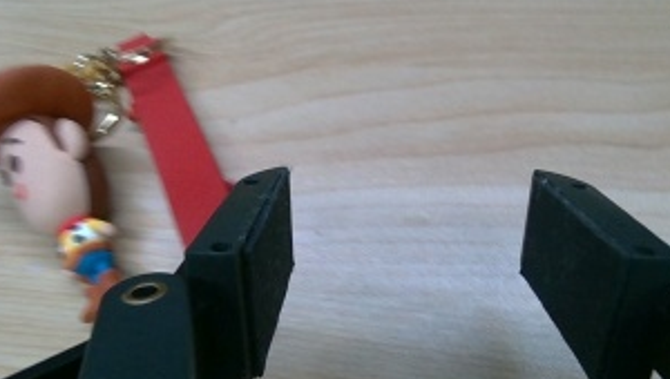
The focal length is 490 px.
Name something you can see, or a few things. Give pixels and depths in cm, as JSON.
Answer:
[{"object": "cowboy keychain", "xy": [65, 175], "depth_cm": 13.6}]

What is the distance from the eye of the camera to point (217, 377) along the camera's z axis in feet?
0.24

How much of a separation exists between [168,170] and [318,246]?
50 millimetres

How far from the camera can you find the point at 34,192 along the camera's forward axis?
0.443ft

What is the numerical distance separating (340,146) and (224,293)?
0.09m

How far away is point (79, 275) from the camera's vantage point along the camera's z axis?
0.13 meters

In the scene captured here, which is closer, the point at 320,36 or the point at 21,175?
the point at 21,175

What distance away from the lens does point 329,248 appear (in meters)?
0.14

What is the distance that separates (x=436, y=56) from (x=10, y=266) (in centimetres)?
15.2

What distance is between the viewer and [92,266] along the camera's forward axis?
132mm

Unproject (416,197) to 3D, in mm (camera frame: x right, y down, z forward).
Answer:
(25, 2, 143)

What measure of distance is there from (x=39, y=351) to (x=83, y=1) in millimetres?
153

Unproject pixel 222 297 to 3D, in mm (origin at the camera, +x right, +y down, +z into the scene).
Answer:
(-16, 16, 71)

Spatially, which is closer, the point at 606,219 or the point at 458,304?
the point at 606,219

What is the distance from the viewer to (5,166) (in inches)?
5.42

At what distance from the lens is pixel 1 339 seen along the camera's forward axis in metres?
0.14

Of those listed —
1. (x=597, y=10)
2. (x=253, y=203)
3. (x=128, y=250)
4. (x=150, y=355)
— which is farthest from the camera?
(x=597, y=10)

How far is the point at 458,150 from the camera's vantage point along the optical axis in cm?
15.0
